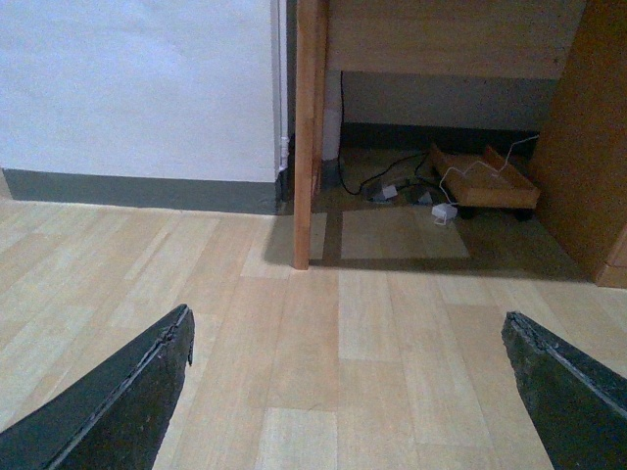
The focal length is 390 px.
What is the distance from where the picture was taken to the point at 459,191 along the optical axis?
49.59 inches

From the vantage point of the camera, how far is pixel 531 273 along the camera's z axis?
101.2cm

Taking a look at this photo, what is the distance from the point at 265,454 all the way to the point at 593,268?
0.925 meters

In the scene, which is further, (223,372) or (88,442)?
(223,372)

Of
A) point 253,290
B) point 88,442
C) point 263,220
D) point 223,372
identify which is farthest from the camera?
point 263,220

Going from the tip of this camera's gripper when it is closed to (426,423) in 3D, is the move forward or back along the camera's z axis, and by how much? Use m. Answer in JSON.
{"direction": "forward", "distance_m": 0.530}

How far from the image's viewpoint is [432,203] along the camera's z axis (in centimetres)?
133.2

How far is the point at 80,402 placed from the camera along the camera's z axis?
66 millimetres

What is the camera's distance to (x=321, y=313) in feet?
2.803

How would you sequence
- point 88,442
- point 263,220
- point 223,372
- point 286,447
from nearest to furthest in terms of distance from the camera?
point 88,442
point 286,447
point 223,372
point 263,220

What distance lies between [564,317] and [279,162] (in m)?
0.818

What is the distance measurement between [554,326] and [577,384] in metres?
0.919

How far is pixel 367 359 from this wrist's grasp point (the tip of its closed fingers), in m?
0.686

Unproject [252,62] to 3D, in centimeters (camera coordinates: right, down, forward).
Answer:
(-15.0, -43.9, 95.7)

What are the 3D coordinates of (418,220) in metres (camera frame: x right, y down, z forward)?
(0.332, -0.062, 1.230)

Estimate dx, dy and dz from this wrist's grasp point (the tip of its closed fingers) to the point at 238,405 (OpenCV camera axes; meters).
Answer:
(-0.134, 0.256, 0.551)

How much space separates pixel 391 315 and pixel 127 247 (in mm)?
712

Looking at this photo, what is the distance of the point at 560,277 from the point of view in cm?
100.1

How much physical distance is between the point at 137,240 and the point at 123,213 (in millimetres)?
168

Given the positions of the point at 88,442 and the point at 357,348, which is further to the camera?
the point at 357,348

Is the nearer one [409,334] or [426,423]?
[426,423]

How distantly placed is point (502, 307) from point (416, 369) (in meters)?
0.301

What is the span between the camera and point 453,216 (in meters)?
1.237

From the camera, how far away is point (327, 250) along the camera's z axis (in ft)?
3.507

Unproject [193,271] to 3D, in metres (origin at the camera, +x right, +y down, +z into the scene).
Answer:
(-0.296, 0.077, 0.968)

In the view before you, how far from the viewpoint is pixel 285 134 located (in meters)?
1.101

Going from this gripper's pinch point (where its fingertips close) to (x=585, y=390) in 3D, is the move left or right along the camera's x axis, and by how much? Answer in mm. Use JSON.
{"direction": "right", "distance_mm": 43}
